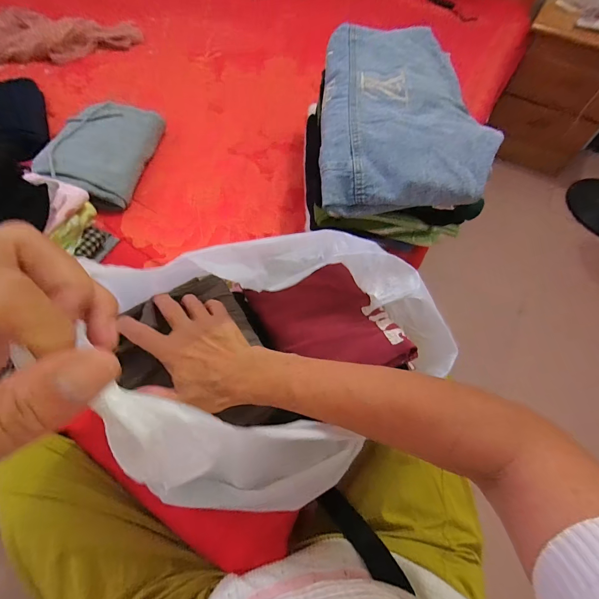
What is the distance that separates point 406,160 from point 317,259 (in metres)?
0.206

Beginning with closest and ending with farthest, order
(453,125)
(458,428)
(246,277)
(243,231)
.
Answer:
(458,428) → (246,277) → (453,125) → (243,231)

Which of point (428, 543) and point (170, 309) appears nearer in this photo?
point (170, 309)

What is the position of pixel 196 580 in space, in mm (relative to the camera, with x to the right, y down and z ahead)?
(-120, 326, 378)

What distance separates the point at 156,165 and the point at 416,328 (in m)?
0.651

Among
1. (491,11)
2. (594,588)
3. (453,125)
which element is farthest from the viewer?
(491,11)

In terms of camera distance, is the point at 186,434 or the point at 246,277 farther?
the point at 246,277

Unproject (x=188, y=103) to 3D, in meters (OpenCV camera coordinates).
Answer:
(-0.291, -0.512, 0.852)

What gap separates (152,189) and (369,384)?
2.073ft

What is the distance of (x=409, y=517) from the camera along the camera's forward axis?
41.9 centimetres

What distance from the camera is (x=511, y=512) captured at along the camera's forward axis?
21.3cm

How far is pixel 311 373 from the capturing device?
0.279 m

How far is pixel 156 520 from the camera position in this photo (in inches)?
15.96

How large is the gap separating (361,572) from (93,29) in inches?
54.82

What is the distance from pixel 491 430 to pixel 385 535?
0.290 meters

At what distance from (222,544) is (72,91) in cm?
107.1

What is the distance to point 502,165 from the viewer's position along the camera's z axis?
4.984 feet

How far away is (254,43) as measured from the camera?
3.545 ft

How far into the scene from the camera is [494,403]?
0.790 feet

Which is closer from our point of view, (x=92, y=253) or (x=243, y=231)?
(x=92, y=253)

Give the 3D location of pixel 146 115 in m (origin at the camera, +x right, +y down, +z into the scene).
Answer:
(-0.329, -0.396, 0.702)

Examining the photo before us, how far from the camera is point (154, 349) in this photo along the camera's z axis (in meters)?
0.321

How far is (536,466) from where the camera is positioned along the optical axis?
207mm
